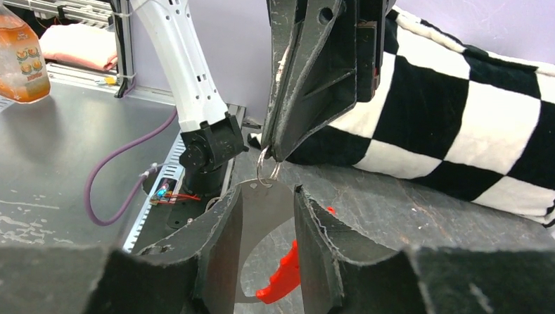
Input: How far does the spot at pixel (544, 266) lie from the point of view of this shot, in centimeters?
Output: about 3.2 cm
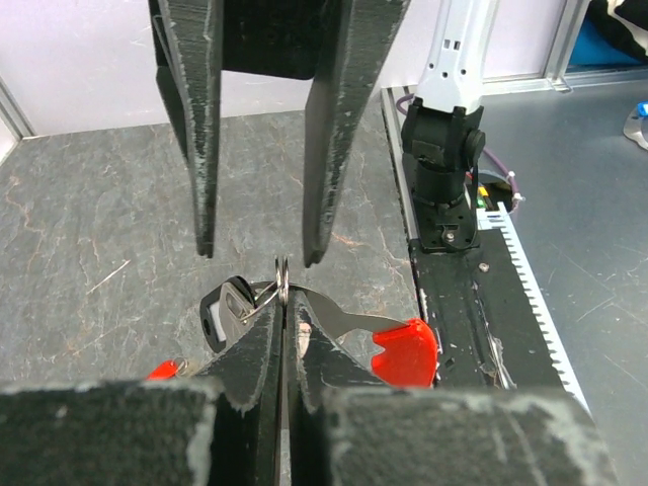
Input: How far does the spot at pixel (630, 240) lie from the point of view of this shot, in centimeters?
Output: about 53.6 cm
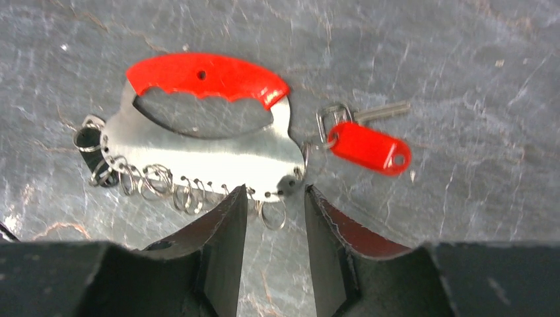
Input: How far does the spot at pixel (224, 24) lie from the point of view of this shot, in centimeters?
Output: about 18.8 cm
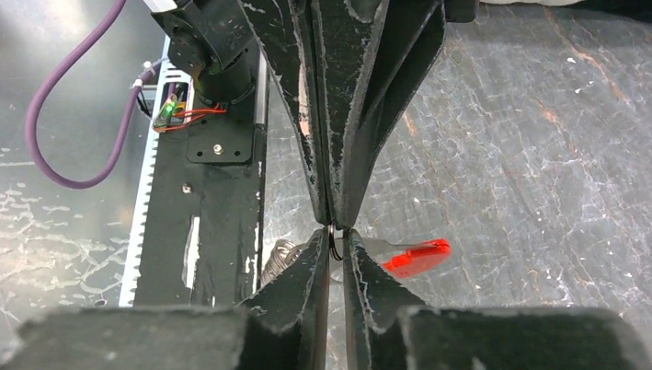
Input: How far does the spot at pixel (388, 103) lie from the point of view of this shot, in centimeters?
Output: about 14.3 cm
